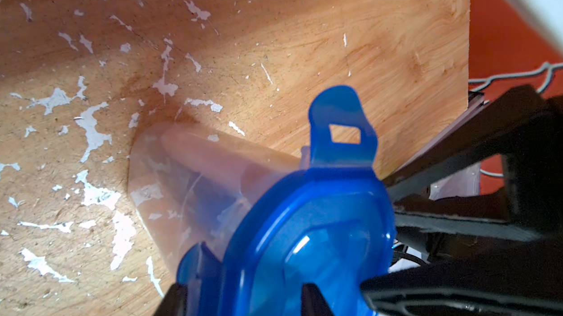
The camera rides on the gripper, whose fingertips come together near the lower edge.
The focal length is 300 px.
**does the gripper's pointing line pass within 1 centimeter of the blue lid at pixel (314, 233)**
nope

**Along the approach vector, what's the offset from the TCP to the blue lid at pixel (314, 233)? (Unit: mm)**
14 millimeters

